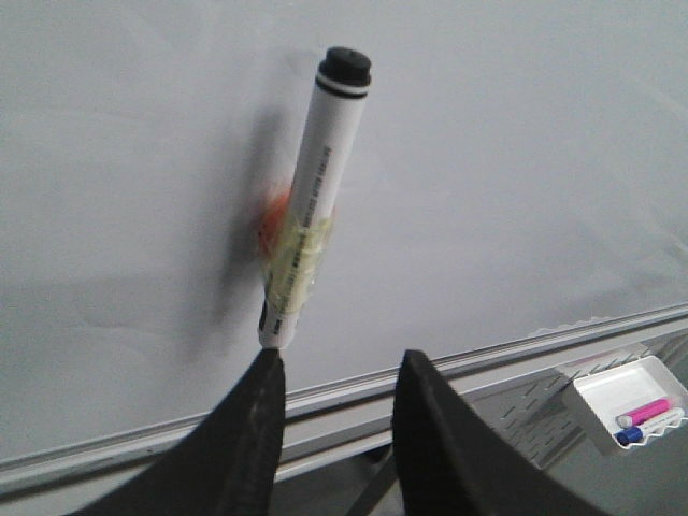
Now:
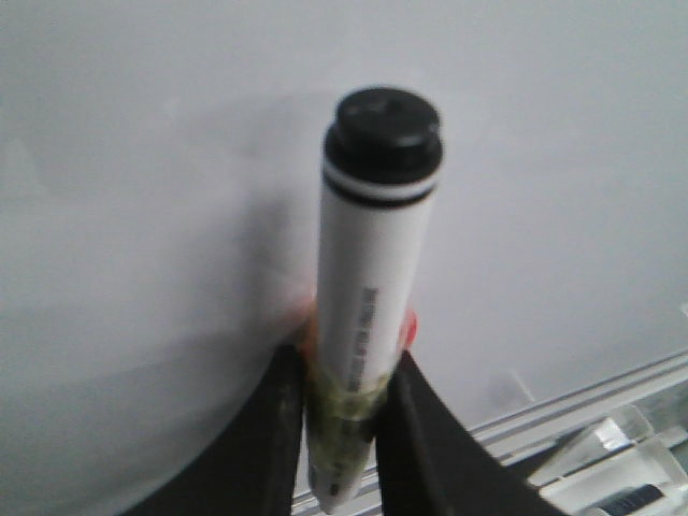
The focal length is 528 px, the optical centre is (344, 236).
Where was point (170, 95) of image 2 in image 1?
[282, 34]
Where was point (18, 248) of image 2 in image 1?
[182, 102]
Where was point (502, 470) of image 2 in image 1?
on the gripper
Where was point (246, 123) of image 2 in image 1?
[308, 58]
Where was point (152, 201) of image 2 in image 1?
[252, 91]
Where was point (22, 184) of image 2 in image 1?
[203, 64]
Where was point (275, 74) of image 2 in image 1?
[327, 36]
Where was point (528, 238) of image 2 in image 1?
[427, 185]
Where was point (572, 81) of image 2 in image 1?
[457, 80]
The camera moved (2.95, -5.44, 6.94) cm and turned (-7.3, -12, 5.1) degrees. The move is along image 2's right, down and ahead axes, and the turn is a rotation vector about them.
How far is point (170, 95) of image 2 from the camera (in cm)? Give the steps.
Match in image 1: (282, 34)
Lens distortion: small
Corrected for the turn = (282, 34) rotated by (7.3, 12, -5.1) degrees = (371, -44)
Parallax in x = 371 - 170 = 201 px
Pixels from centre = 371 - 344 = 27 px
Depth = (focal length * move right - pixels from centre * move ahead) / parallax = (528 * 2.95 - 27 * 6.94) / 201 = (1557.6 - 187.38) / 201 = 1370.22 / 201 = 6.8 cm
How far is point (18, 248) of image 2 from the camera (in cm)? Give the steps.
Match in image 1: (182, 102)
Lens distortion: small
Corrected for the turn = (182, 102) rotated by (7.3, 12, -5.1) degrees = (279, 45)
Parallax in x = 279 - 18 = 261 px
Pixels from centre = 279 - 344 = -65 px
Depth = (focal length * move right - pixels from centre * move ahead) / parallax = (528 * 2.95 - (-65) * 6.94) / 261 = (1557.6 - (-451.1)) / 261 = 2008.7 / 261 = 7.7 cm
